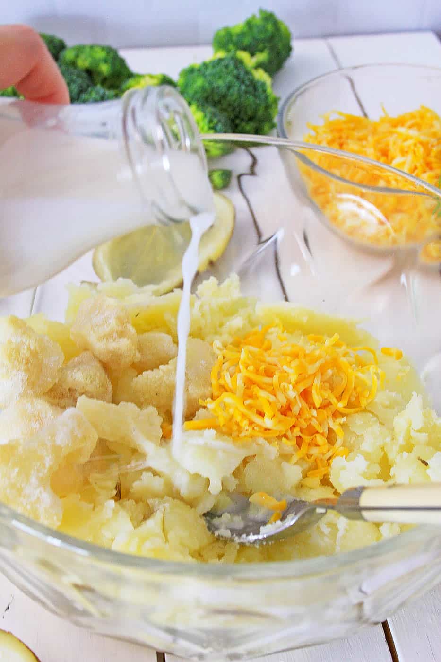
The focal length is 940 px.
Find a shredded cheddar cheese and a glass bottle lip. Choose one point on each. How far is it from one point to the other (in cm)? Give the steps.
Shredded cheddar cheese: pixel (289, 392), depth ≈ 39.2 cm
Glass bottle lip: pixel (163, 152), depth ≈ 34.3 cm
Gap in the image plane ≈ 10.4 cm
Depth gap = 39.2 - 34.3 = 4.9 cm
Straight-line distance = sqrt(gap in the image plane^2 + depth gap^2) = sqrt(10.4^2 + 4.9^2) = 11.5 cm
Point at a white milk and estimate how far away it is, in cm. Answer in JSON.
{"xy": [183, 321], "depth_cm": 39.9}
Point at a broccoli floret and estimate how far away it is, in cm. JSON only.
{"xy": [232, 91], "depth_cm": 59.2}
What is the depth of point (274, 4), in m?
0.718
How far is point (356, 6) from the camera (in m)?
0.736
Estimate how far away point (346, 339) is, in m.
0.441
